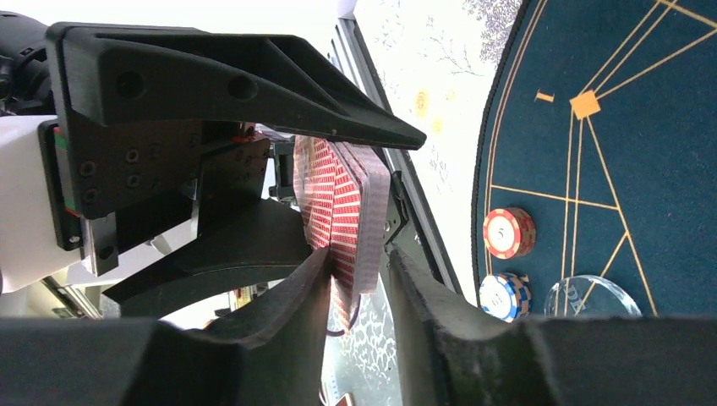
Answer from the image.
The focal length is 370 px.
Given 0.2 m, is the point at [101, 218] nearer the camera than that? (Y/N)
Y
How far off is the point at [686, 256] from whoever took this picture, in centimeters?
roughly 19.2 cm
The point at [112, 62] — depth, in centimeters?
roughly 9.2 cm
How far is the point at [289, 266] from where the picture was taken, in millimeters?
roughly 172 mm
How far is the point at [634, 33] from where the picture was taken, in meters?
roughly 0.209 m
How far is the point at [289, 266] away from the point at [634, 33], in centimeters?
roughly 23.4 cm
